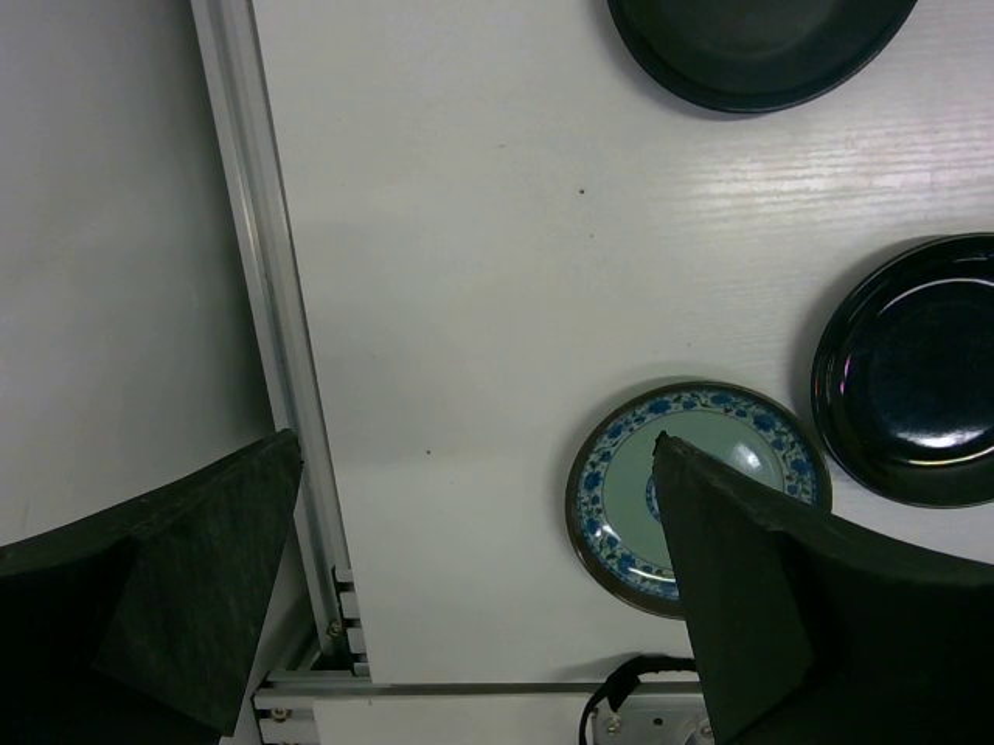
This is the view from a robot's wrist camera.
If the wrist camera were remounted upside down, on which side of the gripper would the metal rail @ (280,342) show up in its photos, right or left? Right.
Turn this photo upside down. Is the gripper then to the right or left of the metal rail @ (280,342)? Left.
